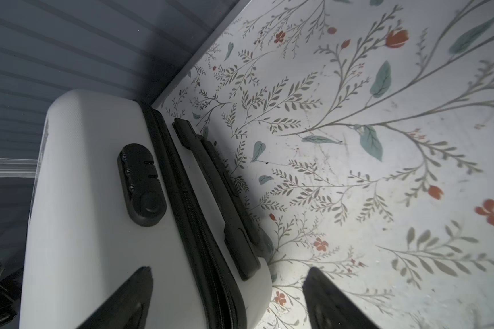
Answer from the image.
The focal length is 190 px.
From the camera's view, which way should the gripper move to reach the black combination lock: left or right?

Left

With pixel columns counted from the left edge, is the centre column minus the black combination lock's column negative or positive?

Positive

